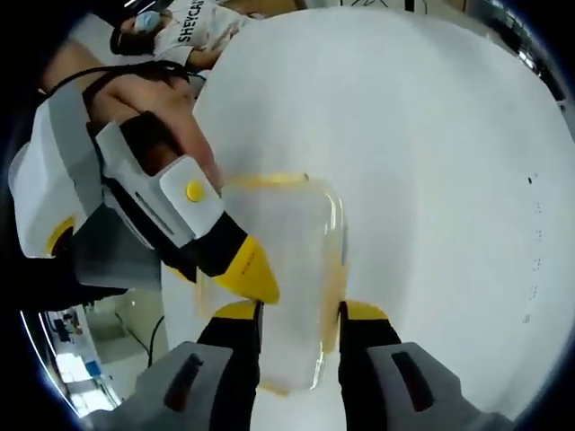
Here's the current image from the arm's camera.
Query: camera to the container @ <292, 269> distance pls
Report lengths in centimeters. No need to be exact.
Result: 20 cm.
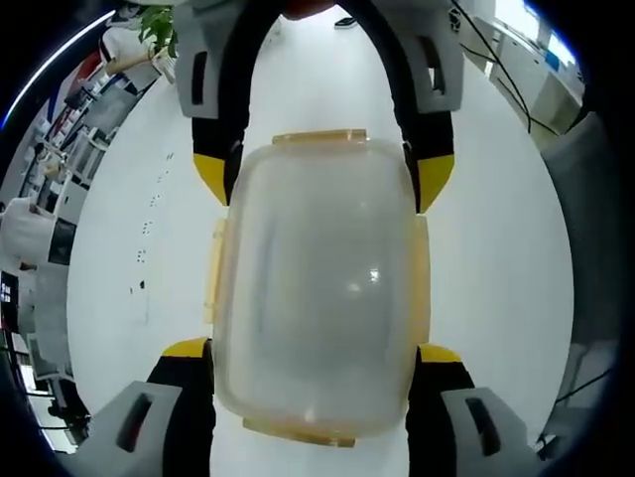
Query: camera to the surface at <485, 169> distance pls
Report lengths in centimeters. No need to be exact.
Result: 16 cm.
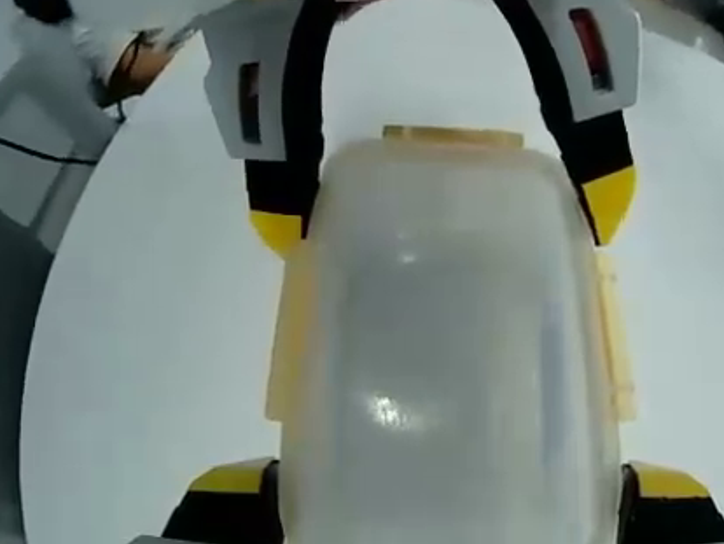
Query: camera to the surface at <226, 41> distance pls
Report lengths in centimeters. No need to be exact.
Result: 8 cm.
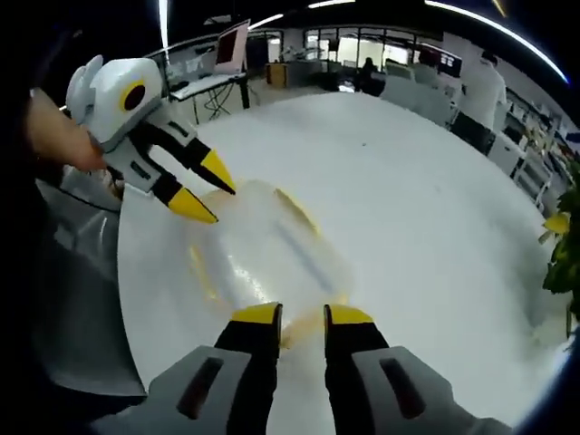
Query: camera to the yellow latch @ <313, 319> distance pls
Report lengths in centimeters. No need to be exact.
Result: 19 cm.
